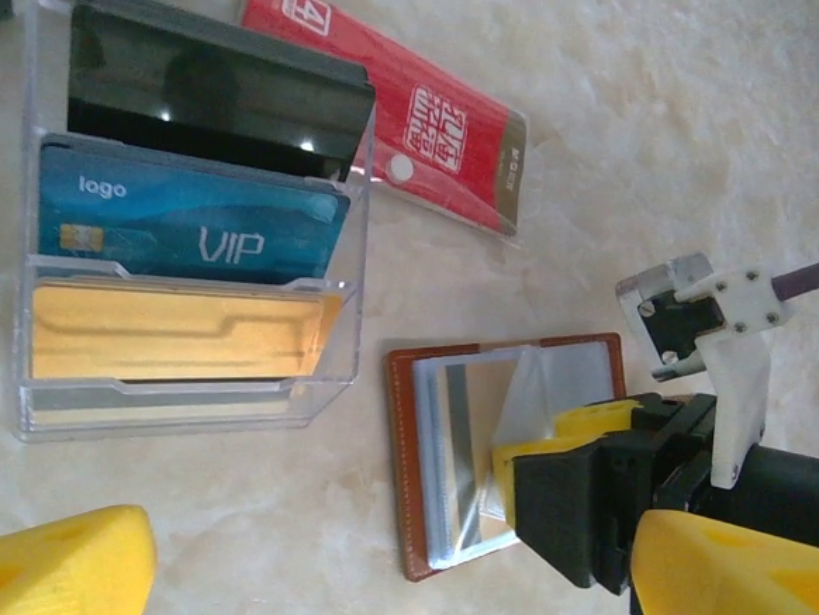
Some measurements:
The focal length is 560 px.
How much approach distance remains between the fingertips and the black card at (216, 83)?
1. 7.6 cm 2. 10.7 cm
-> 2. 10.7 cm
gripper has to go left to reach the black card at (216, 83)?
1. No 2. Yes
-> 2. Yes
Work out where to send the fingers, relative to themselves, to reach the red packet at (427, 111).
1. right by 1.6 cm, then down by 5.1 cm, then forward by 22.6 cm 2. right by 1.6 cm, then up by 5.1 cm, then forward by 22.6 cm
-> 2. right by 1.6 cm, then up by 5.1 cm, then forward by 22.6 cm
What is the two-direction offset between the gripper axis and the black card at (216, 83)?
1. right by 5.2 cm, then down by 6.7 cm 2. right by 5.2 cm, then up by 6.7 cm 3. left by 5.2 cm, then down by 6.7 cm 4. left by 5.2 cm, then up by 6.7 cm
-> 4. left by 5.2 cm, then up by 6.7 cm
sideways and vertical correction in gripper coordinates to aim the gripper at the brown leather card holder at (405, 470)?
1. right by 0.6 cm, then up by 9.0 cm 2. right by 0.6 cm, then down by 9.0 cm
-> 2. right by 0.6 cm, then down by 9.0 cm
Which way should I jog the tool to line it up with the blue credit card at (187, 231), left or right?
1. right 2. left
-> 2. left
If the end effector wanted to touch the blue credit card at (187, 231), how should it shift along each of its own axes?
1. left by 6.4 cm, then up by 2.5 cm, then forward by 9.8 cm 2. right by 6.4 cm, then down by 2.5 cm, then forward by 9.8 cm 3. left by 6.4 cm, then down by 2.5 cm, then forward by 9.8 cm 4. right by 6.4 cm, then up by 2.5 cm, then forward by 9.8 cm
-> 1. left by 6.4 cm, then up by 2.5 cm, then forward by 9.8 cm
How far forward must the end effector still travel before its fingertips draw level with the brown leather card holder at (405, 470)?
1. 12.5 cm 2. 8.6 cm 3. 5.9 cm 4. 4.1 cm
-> 1. 12.5 cm
